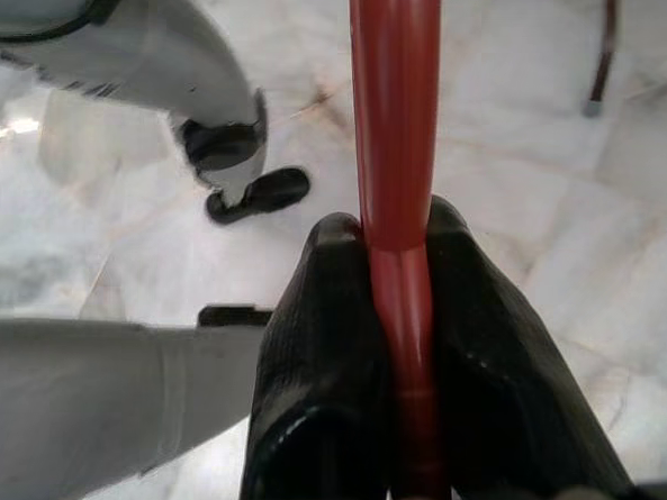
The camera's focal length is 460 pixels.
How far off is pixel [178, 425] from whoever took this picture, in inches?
10.0
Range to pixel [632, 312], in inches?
28.2
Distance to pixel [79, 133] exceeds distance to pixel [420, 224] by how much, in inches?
33.3
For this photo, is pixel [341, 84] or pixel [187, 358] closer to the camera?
pixel [187, 358]
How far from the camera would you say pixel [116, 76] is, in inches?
11.8
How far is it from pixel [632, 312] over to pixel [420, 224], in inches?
31.6
